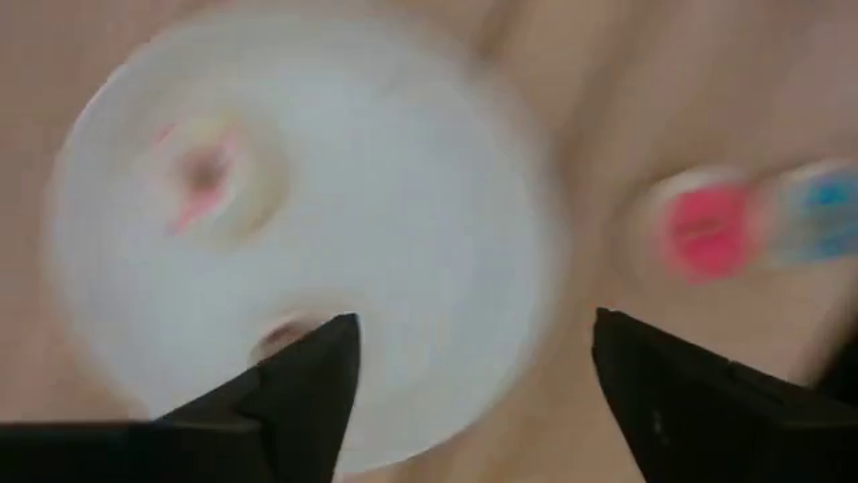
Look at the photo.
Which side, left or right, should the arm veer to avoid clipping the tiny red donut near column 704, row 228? left
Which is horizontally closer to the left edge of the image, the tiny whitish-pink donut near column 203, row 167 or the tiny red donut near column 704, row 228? the tiny whitish-pink donut
